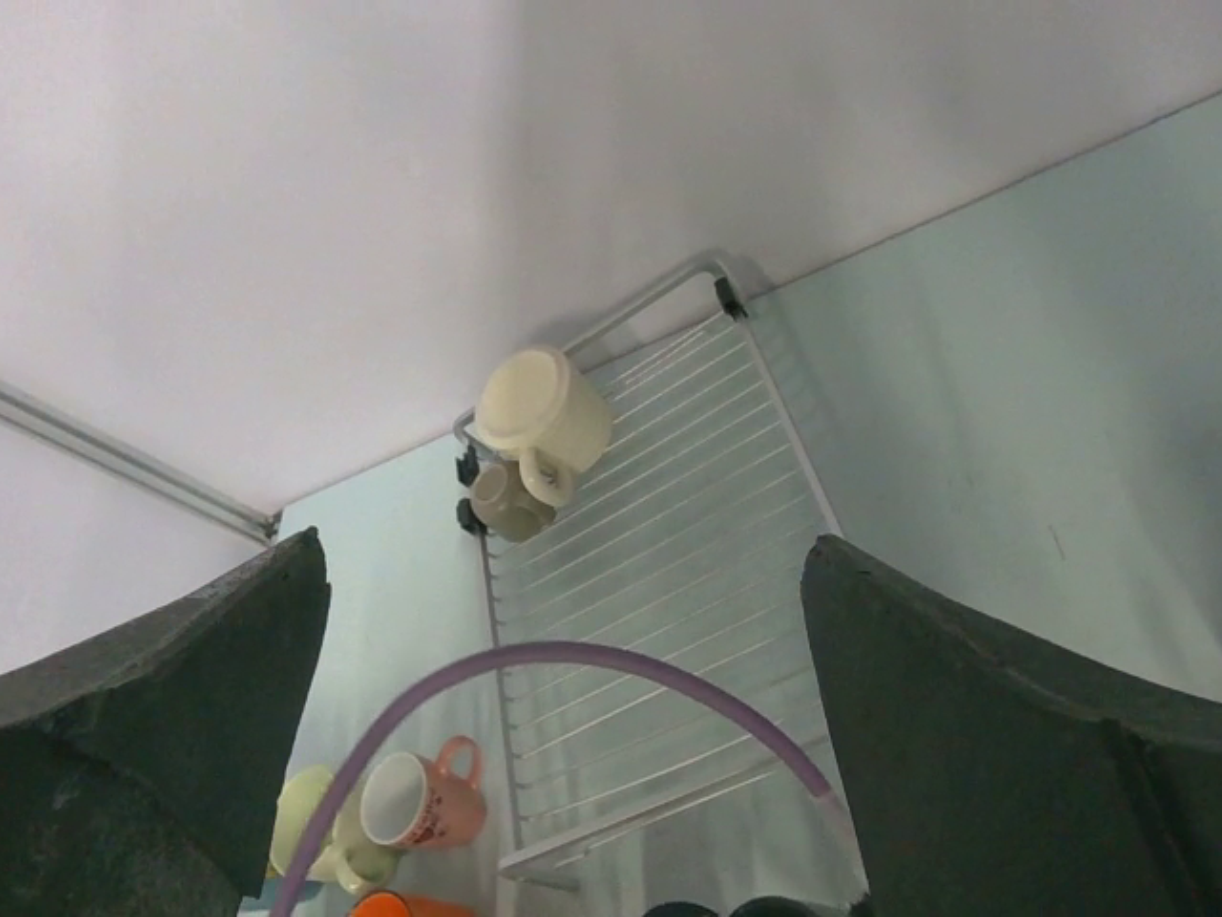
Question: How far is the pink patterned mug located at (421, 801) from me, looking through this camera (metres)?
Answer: 0.643

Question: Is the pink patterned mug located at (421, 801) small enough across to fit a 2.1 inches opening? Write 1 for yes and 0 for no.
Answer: 0

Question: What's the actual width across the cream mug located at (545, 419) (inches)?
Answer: 4.7

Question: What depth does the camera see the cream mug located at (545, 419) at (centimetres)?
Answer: 68.6

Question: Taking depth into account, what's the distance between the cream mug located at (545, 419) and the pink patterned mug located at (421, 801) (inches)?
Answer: 12.6

